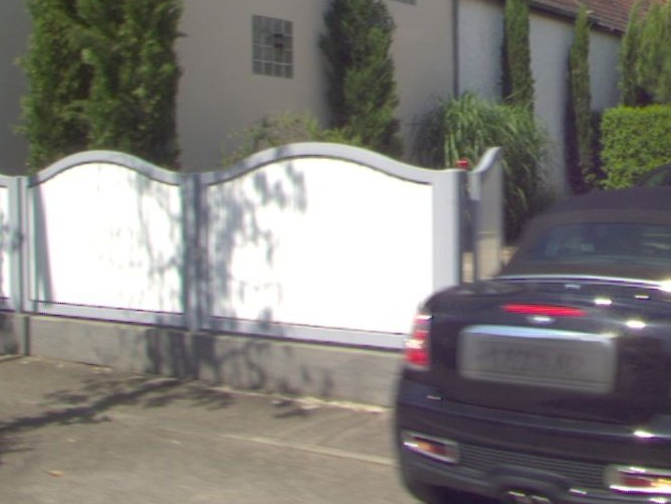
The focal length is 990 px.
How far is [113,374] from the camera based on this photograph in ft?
25.4

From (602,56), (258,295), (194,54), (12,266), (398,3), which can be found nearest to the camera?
(258,295)

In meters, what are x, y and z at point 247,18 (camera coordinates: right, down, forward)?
(-1.14, -3.04, 13.57)

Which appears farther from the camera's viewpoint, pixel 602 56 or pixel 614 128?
pixel 602 56

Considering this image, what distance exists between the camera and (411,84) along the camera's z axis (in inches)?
640

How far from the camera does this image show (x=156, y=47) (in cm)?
913

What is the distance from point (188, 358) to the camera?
744cm

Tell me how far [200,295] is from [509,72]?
460 inches

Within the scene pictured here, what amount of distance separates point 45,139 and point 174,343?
3631 millimetres

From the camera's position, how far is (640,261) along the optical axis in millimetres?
4261

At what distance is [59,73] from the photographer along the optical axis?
10168 mm

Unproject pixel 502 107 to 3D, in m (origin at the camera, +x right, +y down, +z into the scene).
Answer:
(2.85, -2.37, 16.47)

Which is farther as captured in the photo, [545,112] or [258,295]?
[545,112]

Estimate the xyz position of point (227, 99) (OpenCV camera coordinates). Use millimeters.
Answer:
(-1387, -1956, 13416)

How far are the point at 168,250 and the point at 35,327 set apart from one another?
1.64 m

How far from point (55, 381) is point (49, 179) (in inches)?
70.0

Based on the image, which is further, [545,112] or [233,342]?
[545,112]

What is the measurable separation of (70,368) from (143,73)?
2.63 metres

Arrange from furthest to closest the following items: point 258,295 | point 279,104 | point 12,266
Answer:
1. point 279,104
2. point 12,266
3. point 258,295

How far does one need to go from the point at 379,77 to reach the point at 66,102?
5389 mm

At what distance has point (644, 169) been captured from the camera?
1940 cm

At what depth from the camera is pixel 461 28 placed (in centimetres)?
1727

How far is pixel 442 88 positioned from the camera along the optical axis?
55.4ft
